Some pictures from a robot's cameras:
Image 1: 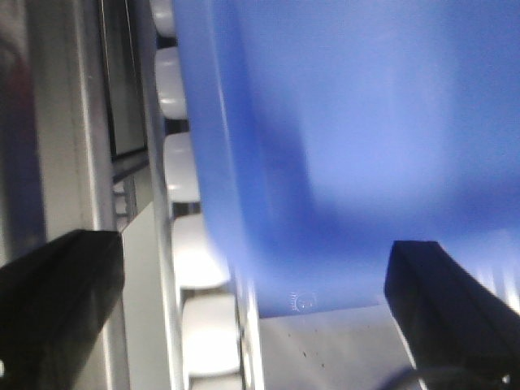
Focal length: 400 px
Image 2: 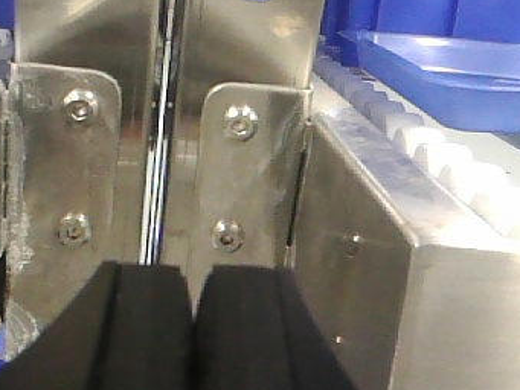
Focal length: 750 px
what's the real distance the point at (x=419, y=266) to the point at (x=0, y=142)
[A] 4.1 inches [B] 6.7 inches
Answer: B
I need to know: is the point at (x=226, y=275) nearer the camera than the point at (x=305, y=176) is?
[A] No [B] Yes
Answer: B
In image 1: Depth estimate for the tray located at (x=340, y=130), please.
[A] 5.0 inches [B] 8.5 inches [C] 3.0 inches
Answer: B
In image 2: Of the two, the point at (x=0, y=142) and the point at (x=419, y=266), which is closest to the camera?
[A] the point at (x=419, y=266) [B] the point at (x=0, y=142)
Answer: A
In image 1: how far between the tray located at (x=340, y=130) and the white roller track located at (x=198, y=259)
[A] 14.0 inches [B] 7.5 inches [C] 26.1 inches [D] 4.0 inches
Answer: D
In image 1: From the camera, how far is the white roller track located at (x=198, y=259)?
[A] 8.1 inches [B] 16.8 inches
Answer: A
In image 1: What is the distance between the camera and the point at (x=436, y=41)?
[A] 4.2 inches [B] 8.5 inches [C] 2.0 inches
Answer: B
